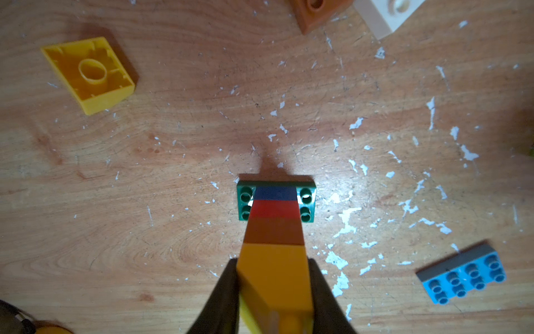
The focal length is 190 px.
Compute the distance along the gripper's forward axis from the finger tips to the green plate @ x=246, y=199. Answer: 60 millimeters or so.
How big is the sideways gap from the hand to the green plate @ x=246, y=199, and which way? Answer: 19 millimeters left, roughly.
Camera-to-lego tower @ x=274, y=219 range? Answer: The depth is 110 millimeters.
Sideways move to line up with the lego tower @ x=274, y=219, please. Answer: From here, 3 millimeters right.
Camera frame question: should the TCP go up or down to point at the lego tower @ x=274, y=219? Answer: Up, in its own frame.
